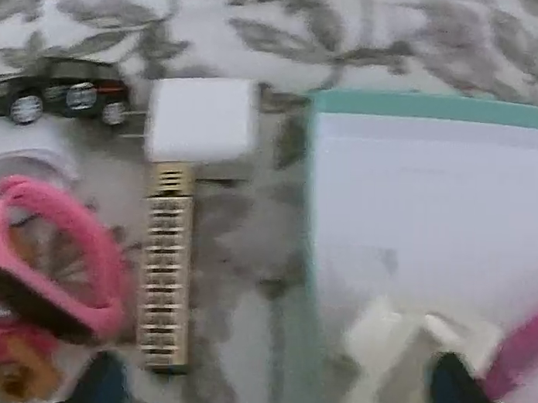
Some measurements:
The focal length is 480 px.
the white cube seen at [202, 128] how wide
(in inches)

It's about 1.8 inches across.

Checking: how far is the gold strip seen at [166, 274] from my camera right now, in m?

Approximately 0.166 meters.

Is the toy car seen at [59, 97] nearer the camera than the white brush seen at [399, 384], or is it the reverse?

The white brush sits closer.

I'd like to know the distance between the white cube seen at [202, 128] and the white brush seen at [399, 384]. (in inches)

Roughly 4.7 inches.

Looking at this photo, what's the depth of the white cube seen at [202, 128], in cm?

18.4 centimeters, roughly.

